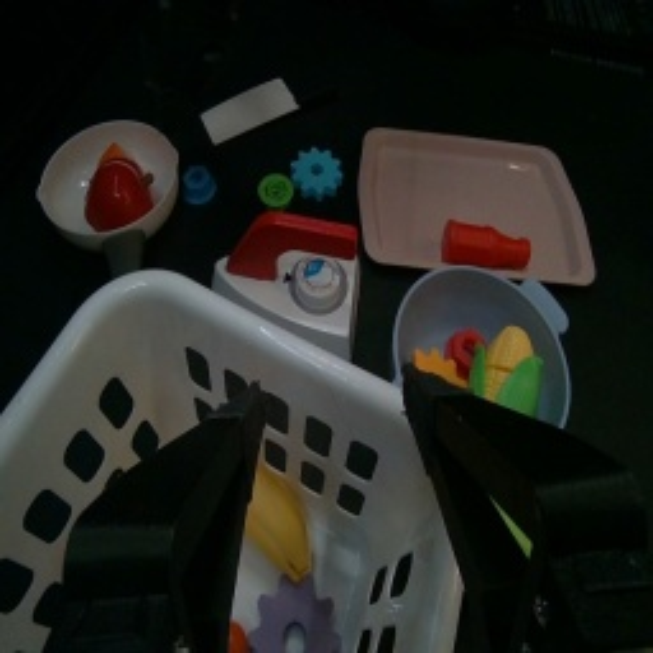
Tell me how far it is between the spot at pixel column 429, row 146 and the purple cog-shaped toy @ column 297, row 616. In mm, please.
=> around 355 millimeters
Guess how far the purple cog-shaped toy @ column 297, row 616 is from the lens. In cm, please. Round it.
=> around 22 centimeters
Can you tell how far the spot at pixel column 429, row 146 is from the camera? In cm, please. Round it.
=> around 42 centimeters
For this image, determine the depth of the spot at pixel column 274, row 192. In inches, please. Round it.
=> around 15 inches
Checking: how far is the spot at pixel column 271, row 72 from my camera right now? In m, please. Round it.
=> around 0.47 meters
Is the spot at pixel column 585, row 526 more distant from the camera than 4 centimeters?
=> yep
